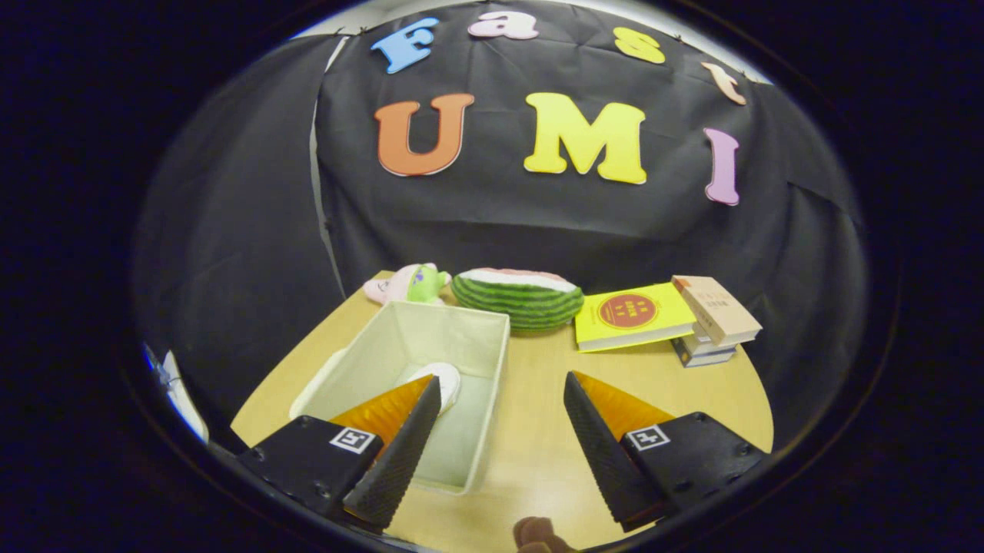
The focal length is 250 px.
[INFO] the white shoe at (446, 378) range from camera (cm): 36
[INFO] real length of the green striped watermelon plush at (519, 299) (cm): 28
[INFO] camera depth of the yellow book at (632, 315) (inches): 19
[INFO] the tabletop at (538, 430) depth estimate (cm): 32
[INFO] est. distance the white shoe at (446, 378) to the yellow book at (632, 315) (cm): 41
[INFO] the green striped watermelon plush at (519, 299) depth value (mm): 480
